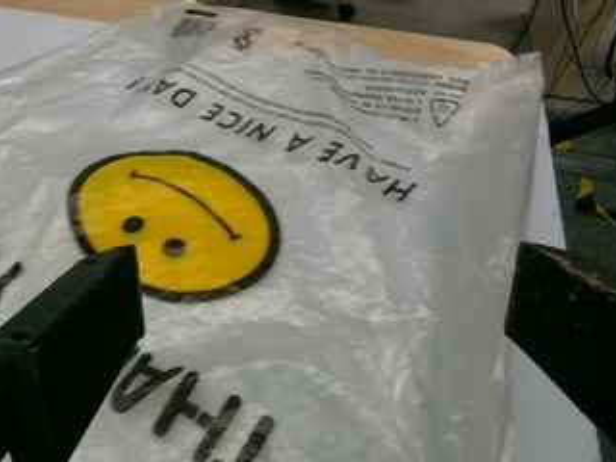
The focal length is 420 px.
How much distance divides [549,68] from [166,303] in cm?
150.3

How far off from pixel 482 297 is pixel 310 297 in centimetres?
8.3

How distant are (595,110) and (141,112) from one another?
1.065 meters

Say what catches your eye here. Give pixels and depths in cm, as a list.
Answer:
- bag (335, 193): 24.3 cm

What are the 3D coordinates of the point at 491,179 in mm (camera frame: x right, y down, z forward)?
(110, -31, 260)

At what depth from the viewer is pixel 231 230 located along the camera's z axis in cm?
22.0

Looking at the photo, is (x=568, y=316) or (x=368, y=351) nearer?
(x=568, y=316)

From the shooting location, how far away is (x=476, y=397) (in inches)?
6.93

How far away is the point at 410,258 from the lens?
8.61 inches

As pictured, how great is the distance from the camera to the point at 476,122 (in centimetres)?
29.4

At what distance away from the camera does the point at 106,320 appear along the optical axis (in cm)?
7.6

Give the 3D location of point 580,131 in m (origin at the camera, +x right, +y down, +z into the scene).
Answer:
(0.628, -0.230, 1.005)

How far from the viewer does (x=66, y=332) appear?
64mm

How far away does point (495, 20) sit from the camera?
1.739 metres

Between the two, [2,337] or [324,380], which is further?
[324,380]

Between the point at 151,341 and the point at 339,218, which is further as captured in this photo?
the point at 339,218

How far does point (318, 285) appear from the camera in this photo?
204 mm

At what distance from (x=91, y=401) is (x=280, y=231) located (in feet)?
0.508
